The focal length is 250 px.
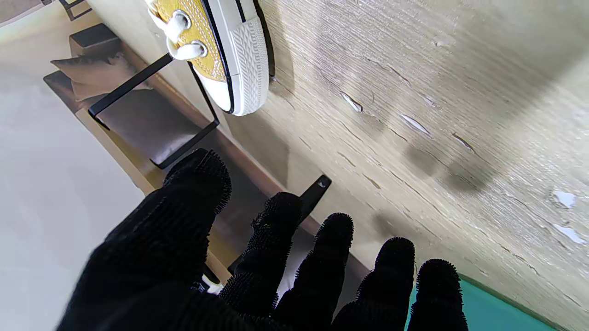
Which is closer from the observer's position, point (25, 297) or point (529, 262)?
point (529, 262)

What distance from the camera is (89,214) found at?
51.7 centimetres

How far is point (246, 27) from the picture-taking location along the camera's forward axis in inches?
6.21

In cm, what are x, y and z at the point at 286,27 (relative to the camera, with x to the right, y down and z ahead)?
(-0.1, -9.5, 16.2)

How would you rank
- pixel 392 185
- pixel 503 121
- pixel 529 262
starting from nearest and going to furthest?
1. pixel 503 121
2. pixel 529 262
3. pixel 392 185

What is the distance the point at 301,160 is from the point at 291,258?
252mm

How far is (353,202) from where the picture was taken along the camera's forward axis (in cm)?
29.1

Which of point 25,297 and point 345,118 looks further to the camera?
point 25,297

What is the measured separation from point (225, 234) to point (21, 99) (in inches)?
23.57

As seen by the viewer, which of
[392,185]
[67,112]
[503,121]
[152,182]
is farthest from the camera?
[67,112]

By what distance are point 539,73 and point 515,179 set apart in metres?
0.055

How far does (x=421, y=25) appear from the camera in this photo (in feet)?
0.330

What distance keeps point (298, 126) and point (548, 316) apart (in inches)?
9.50

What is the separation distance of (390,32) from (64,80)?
0.817 meters

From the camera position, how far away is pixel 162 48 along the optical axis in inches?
17.76

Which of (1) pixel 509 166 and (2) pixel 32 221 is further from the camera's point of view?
(2) pixel 32 221

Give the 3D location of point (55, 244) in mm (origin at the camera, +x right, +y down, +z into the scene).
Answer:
(-458, 135, 490)

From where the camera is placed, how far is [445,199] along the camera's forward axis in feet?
0.546

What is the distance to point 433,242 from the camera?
0.715ft

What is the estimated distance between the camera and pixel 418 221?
0.214m

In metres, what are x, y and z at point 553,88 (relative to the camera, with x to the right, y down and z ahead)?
(0.089, -0.029, 0.083)

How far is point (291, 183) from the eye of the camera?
1.483 ft

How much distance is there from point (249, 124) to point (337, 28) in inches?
10.44
